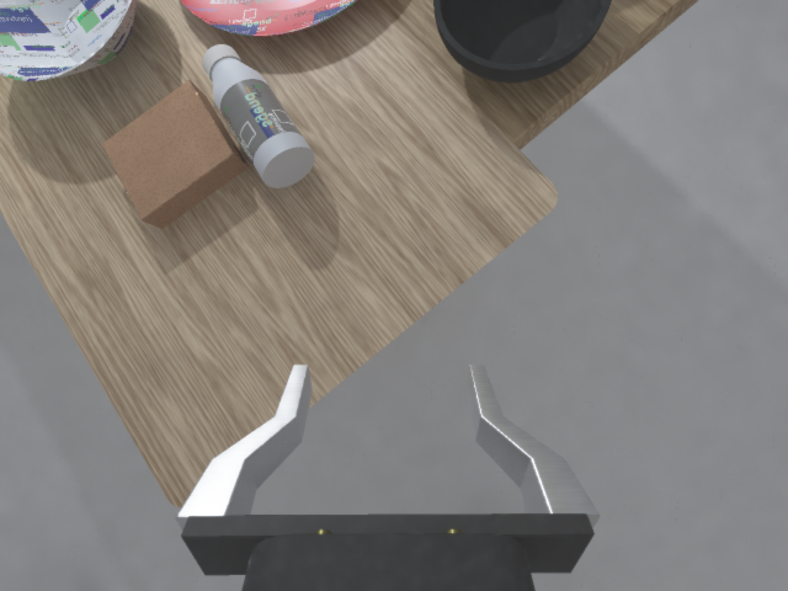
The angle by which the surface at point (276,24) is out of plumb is 73 degrees.
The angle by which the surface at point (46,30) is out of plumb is 48 degrees.
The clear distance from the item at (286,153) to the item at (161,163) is 8 mm.
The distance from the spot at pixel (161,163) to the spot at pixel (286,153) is 115 mm.
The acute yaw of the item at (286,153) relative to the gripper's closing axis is 57 degrees.
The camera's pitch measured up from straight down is 12 degrees.
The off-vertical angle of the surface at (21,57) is 45 degrees.
